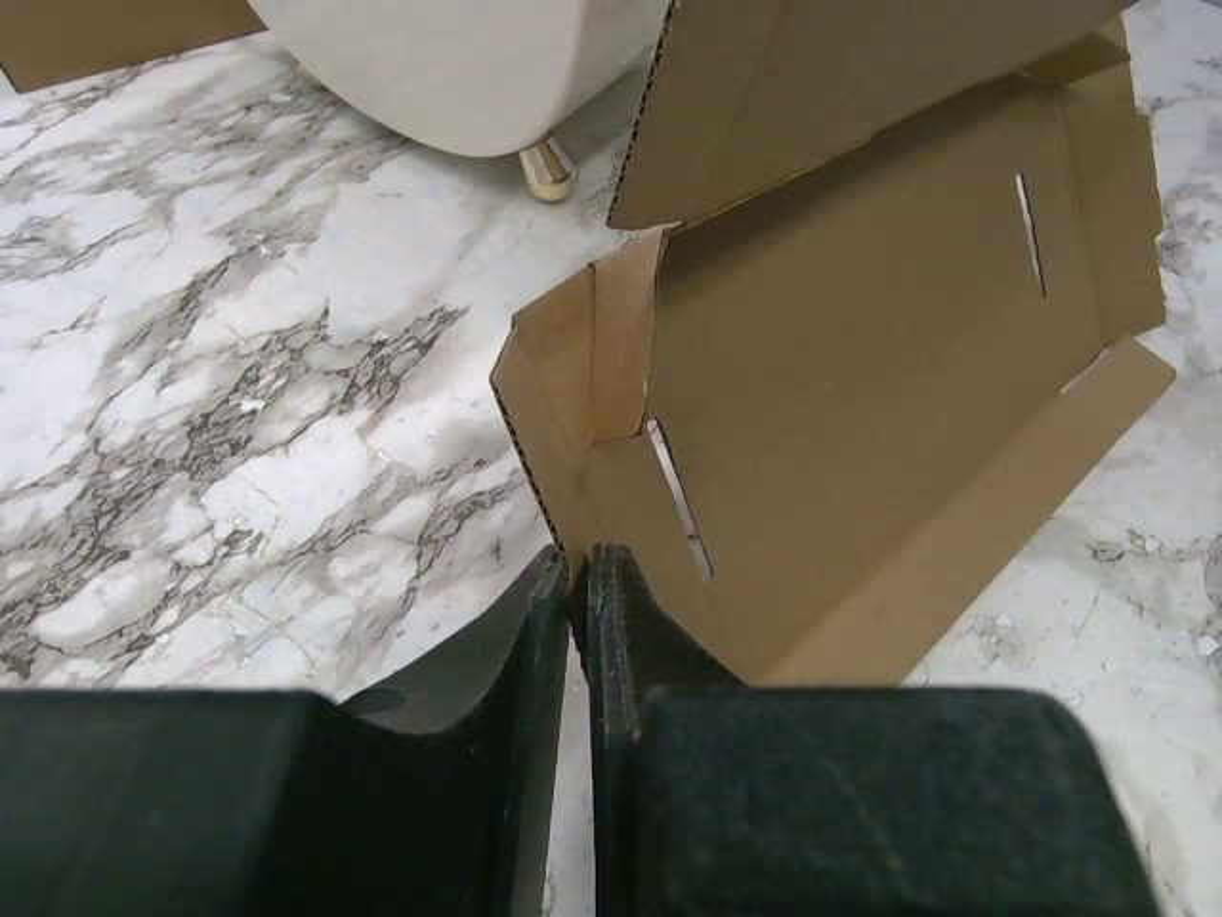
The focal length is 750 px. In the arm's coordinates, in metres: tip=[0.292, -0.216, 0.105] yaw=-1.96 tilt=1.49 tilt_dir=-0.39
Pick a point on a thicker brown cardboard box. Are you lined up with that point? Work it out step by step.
Thicker brown cardboard box: pixel (884, 371)
Where the gripper would land, going straight down: (581, 710)
Offset right in the image ≈ 0.091 m
Offset up in the image ≈ 0.085 m
Image right, in the arm's axes = (cos(yaw), sin(yaw)) = (cos(-1.96), sin(-1.96)) = (-0.379, -0.925)
Image up, in the arm's axes = (-sin(yaw), cos(yaw)) = (0.925, -0.379)
Move = offset right × image right + offset up × image up = 0.091 × (-0.379, -0.925) + 0.085 × (0.925, -0.379) = (0.044, -0.116) m
Goal = tip + move = (0.292, -0.216) + (0.044, -0.116) = (0.336, -0.332) m
Length of the move = √(0.044² + (-0.116)²) = 0.124 m
Lined up (within 0.02 m)? 0.124 ≥ 0.02, so no
